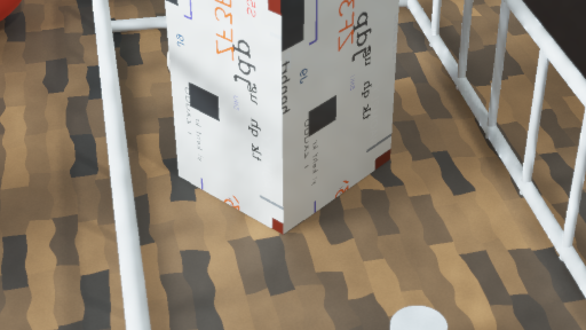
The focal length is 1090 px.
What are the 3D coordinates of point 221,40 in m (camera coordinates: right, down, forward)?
(-0.028, -0.049, 0.435)

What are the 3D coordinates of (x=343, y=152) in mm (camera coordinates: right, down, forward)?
(22, -5, 476)

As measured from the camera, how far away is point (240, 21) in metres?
0.421

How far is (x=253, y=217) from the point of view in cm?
47.4

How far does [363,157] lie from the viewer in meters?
0.491

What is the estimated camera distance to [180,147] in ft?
1.603

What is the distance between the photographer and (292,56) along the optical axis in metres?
0.420

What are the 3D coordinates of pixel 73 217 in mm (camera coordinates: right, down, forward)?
(-94, 22, 477)

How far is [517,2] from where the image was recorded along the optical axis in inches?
18.41

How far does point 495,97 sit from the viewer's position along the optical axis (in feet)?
1.676

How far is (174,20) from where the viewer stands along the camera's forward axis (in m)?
0.450

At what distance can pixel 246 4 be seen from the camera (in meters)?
0.415
